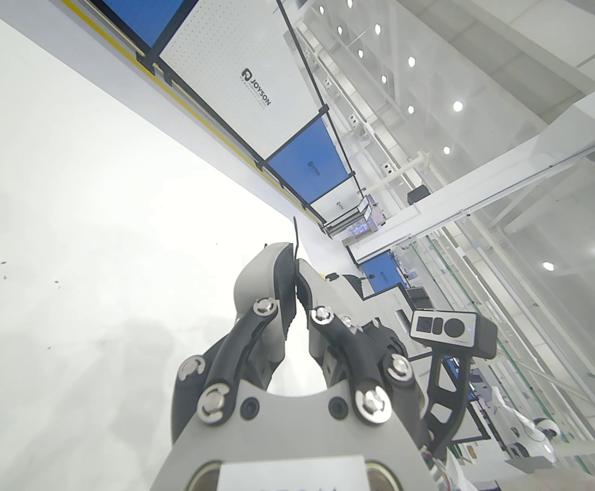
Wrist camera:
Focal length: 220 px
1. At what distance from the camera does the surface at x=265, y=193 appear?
Approximately 225 centimeters
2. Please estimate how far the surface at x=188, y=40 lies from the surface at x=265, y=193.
Approximately 125 centimeters
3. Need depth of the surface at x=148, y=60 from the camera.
Approximately 154 centimeters
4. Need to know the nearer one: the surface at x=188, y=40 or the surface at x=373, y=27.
The surface at x=188, y=40
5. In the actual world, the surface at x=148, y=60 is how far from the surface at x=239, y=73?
Approximately 67 centimeters
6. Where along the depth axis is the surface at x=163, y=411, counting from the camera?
Approximately 18 centimeters
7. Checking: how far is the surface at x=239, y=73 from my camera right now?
Approximately 170 centimeters
